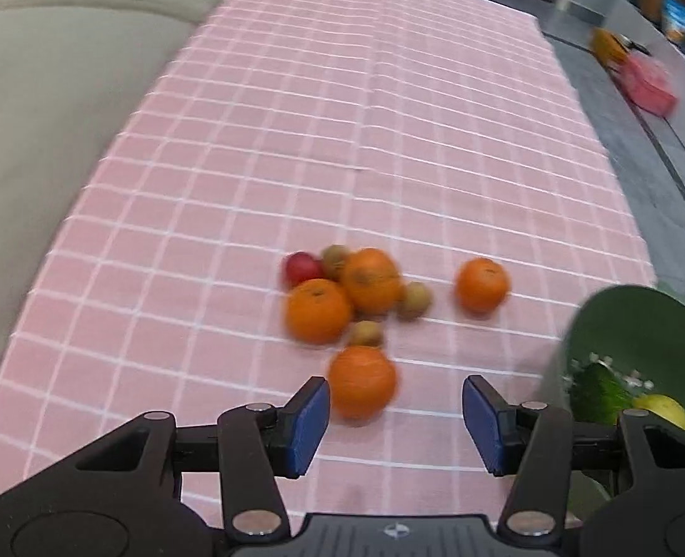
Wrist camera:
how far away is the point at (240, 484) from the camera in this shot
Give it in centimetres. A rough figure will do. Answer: It's about 7 centimetres away.
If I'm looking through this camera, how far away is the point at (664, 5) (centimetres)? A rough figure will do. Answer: About 168 centimetres.
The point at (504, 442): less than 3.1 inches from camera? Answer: No
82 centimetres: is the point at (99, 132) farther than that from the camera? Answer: No
